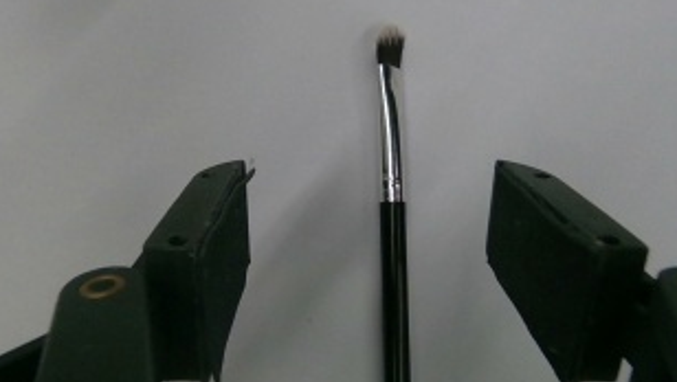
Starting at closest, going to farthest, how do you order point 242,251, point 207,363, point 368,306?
point 207,363
point 242,251
point 368,306

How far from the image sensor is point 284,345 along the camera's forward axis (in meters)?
0.138

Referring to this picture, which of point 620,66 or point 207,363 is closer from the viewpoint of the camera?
point 207,363

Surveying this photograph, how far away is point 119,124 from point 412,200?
94mm

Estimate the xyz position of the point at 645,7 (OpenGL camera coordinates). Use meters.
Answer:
(0.094, 0.056, -0.146)

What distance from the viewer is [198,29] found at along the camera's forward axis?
0.492 ft

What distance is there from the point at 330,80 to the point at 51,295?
0.354ft

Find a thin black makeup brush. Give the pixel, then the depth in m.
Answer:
(392,268), 0.139 m

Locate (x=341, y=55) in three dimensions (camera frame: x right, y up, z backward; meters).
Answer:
(0.001, 0.042, -0.147)

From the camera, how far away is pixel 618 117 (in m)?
0.143

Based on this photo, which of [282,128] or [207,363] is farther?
[282,128]

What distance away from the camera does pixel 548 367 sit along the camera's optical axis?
0.445 feet

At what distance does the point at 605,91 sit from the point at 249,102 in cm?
10.8

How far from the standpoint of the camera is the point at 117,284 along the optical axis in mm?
65

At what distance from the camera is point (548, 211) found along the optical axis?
0.083 m

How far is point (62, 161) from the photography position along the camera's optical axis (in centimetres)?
14.7

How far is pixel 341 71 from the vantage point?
14.7 cm

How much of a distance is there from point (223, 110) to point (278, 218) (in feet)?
0.125
